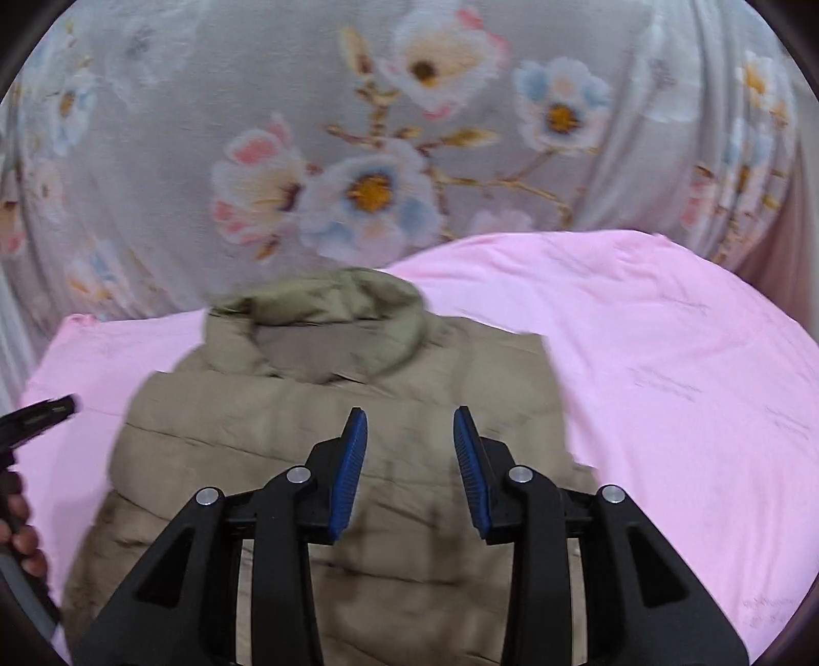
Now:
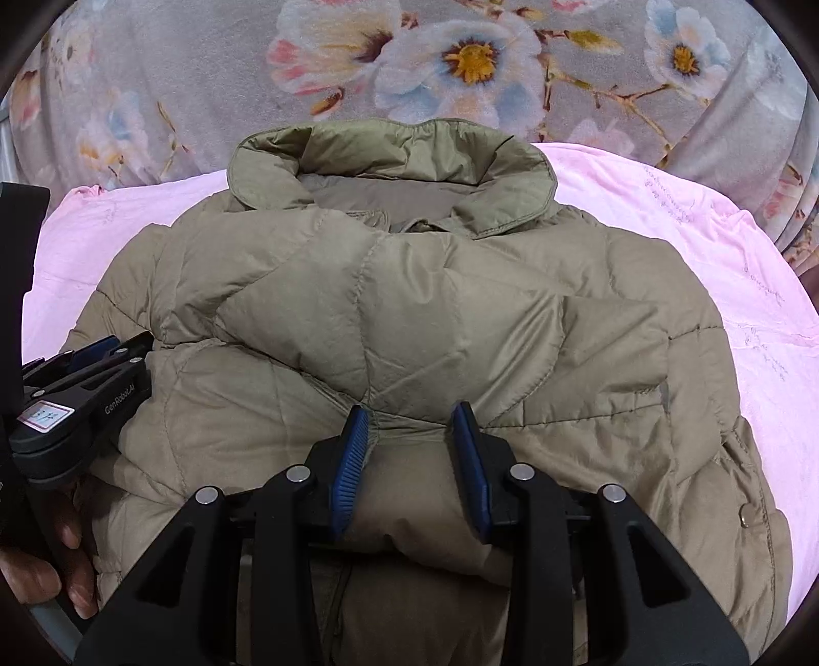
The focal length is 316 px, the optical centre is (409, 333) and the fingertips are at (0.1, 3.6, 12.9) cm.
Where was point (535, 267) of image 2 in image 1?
[405, 399]
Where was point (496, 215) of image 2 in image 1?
[375, 362]
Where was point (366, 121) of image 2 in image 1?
[292, 278]
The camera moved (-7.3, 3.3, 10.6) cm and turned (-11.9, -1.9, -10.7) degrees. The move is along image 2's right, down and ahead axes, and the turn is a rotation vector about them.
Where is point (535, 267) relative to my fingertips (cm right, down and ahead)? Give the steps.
In image 1: (405, 399)
Lens distortion: too large to triangulate
Depth by eye: about 15.0 cm
Right of the camera: about 6.5 cm
Down from the camera: about -3.4 cm
Offset = (right, down, depth) - fingertips = (6.5, -3.4, 15.0) - (0.1, 3.6, 12.9) = (6.4, -7.0, 2.1) cm
Would the fingertips close on that exact spot? no
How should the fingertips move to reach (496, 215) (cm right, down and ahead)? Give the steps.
In image 1: (375, 362)
Lens distortion: too large to triangulate
Depth by eye: about 17.6 cm
Right of the camera: about 5.3 cm
Down from the camera: about -7.1 cm
Offset = (right, down, depth) - fingertips = (5.3, -7.1, 17.6) - (0.1, 3.6, 12.9) = (5.2, -10.7, 4.7) cm
Would the fingertips close on that exact spot? no
